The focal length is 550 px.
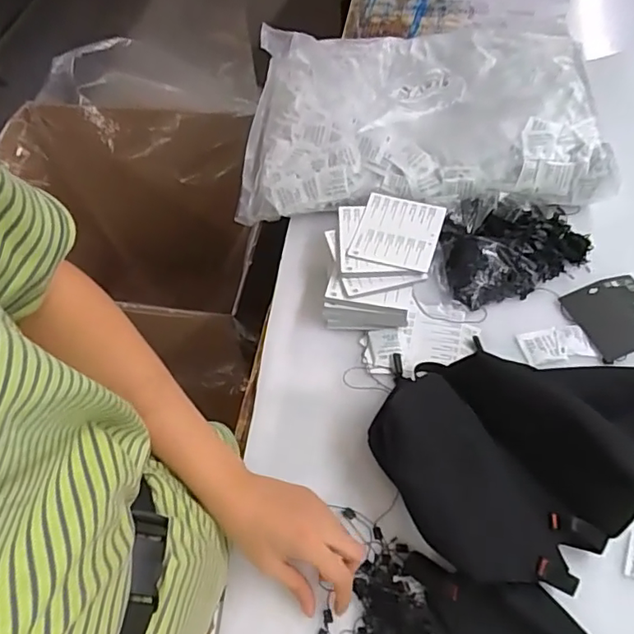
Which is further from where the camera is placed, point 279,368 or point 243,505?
point 279,368

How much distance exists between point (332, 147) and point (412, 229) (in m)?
0.157

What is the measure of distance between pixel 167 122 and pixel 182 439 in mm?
863

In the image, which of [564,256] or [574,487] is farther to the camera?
[564,256]

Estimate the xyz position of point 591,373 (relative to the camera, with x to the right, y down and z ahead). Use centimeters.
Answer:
(28.0, 5.8, 57.5)

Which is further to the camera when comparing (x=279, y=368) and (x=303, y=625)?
(x=279, y=368)

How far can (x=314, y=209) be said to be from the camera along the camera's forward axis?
706mm

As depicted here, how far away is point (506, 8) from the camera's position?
3.547 ft

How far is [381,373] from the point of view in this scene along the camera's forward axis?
1.958 feet

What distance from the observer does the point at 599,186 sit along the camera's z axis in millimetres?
701

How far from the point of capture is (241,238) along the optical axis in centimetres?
143.9

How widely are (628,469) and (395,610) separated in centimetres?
22.4

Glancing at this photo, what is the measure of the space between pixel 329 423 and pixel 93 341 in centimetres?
26.6

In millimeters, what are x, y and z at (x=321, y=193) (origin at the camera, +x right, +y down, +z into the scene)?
(4, -157, 697)

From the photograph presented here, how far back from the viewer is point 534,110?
73.0 centimetres

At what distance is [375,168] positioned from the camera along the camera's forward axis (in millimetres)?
698

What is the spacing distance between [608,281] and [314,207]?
14.17 inches

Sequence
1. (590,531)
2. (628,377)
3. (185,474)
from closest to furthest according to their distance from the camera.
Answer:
(185,474) < (590,531) < (628,377)

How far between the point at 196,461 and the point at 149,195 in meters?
1.120

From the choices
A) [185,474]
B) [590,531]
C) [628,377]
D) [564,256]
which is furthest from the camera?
[564,256]

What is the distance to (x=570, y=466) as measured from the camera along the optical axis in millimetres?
474

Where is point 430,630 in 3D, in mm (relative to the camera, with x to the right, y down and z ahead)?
(92, 257, 454)

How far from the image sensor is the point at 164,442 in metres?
0.426
